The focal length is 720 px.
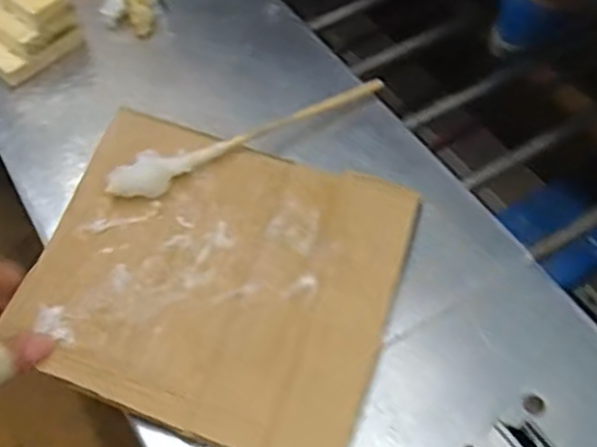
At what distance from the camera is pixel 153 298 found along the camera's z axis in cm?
39.9

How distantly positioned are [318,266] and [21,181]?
0.206 m

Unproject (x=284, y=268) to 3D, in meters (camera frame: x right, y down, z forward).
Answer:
(-0.009, 0.025, 0.407)

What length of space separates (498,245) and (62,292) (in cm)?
24.9

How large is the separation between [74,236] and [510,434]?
0.254 m

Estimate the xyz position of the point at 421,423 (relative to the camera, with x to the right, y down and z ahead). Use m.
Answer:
(0.060, 0.099, 0.372)

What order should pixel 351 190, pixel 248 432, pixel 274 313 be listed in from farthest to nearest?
pixel 351 190 → pixel 274 313 → pixel 248 432

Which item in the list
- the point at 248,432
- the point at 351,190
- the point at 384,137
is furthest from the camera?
the point at 384,137

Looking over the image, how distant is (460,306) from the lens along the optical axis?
409mm

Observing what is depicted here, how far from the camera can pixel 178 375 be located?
1.227 ft

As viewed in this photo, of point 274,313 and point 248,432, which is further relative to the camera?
point 274,313

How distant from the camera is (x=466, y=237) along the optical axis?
432mm

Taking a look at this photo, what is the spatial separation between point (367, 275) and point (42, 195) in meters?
0.217

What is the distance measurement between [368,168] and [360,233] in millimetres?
64

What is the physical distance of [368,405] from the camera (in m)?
0.378

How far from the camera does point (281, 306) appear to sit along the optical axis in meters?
0.396

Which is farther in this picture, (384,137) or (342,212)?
(384,137)

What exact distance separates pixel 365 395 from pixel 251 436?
6.3cm

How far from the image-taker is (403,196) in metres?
0.434

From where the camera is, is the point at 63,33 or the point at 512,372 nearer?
the point at 512,372

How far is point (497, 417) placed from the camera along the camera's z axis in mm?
373

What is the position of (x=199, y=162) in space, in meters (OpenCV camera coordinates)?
(-0.062, -0.038, 0.437)

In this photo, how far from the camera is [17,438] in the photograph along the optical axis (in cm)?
111.6
